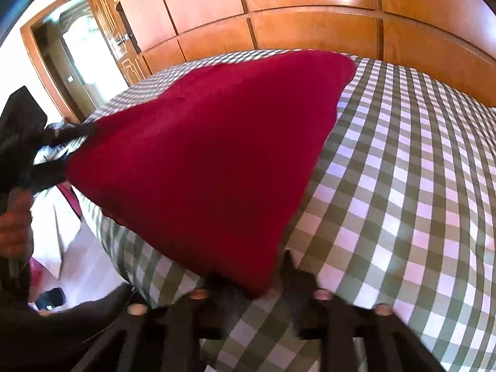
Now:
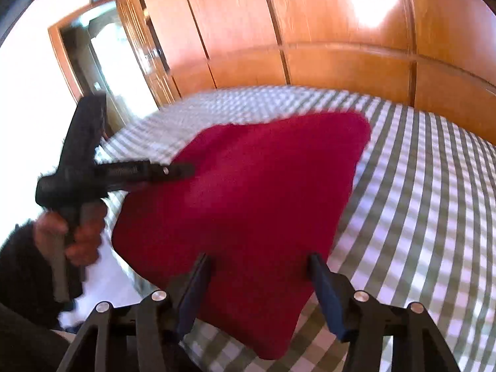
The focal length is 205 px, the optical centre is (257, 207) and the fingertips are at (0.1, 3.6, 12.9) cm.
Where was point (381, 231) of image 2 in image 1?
[373, 160]
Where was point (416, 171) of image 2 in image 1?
[402, 110]
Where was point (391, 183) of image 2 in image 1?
[377, 118]
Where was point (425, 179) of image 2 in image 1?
[411, 117]
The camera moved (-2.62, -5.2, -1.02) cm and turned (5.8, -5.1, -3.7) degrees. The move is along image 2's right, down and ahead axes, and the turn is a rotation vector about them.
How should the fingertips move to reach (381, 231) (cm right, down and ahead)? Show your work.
Same point in image 1: (373, 160)
Lens distortion: too large to triangulate
Estimated depth: about 17.2 cm
Right of the camera: about 12.0 cm
Down from the camera: about 2.3 cm
From the fingertips = (right, down, depth) - fingertips = (12.0, 2.3, 17.2) - (0.1, 3.6, 12.9) = (11.9, -1.3, 4.3) cm
Between the fingers? no
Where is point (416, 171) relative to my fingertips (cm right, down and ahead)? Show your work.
Same point in image 1: (402, 110)
Lens distortion: too large to triangulate
Estimated depth: about 20.8 cm
Right of the camera: about 21.2 cm
Down from the camera: about -4.9 cm
From the fingertips = (right, down, depth) - fingertips = (21.2, -4.9, 20.8) - (0.1, 3.6, 12.9) = (21.1, -8.5, 7.9) cm
Between the fingers? no
